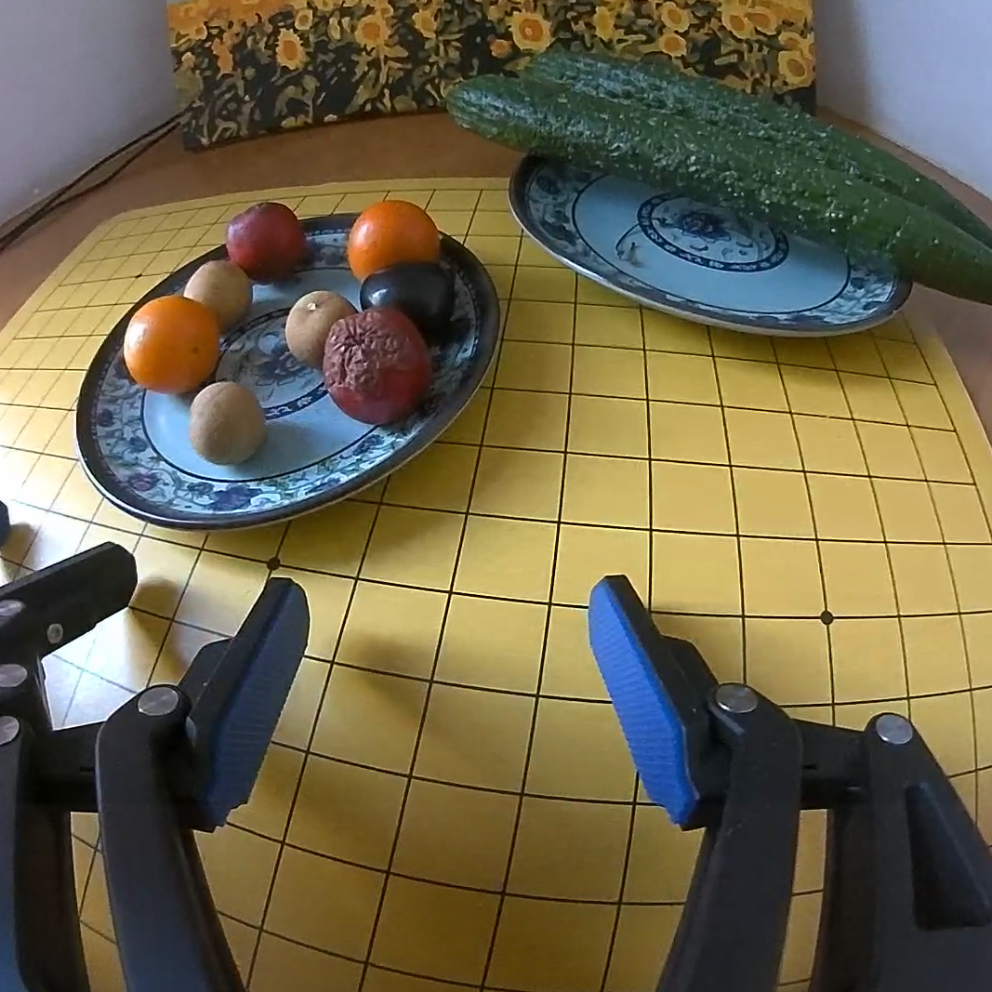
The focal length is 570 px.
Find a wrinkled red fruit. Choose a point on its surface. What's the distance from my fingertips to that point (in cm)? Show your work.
Where the fingertips would meet: at (457, 597), depth ≈ 12.9 cm
Wrinkled red fruit: at (375, 371), depth ≈ 14.3 cm
Ahead = object depth - fingertip depth = 14.3 - 12.9 = 1.4 cm
Right of the fingertips ≈ -2.1 cm
Down from the fingertips ≈ -5.4 cm
Distance = √(ahead² + right² + down²) = √(1.4² + (-2.1)² + (-5.4)²) = 6.0 cm
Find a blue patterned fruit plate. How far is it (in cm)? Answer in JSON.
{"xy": [684, 257], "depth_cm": 20.1}
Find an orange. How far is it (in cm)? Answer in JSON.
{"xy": [173, 333], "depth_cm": 16.3}
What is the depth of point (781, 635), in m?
0.114
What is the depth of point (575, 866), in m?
0.089
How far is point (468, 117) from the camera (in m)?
0.229
